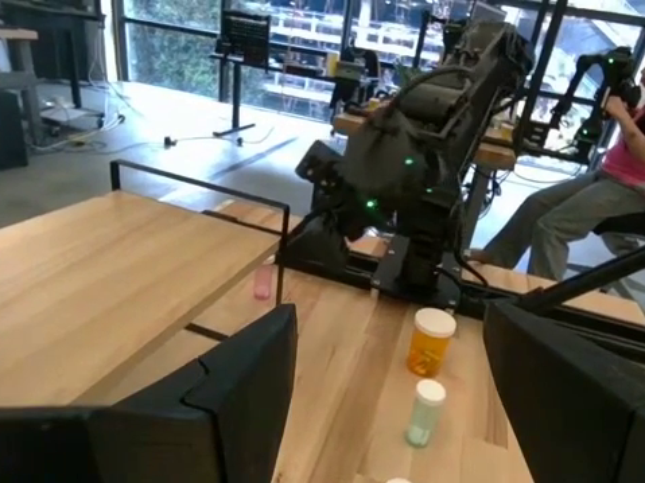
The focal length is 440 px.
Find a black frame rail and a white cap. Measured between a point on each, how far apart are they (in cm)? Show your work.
Black frame rail: at (117, 163), depth ≈ 45.0 cm
White cap: at (434, 322), depth ≈ 47.7 cm
Gap in the image plane ≈ 37.3 cm
Depth gap = 47.7 − 45.0 = 2.7 cm
Straight-line distance = √(gap in the image plane² + depth gap²) = √(37.3² + 2.7²) = 37.4 cm
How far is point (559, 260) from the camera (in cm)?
210.6
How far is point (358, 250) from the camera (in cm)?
73.6
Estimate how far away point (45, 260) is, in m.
0.325
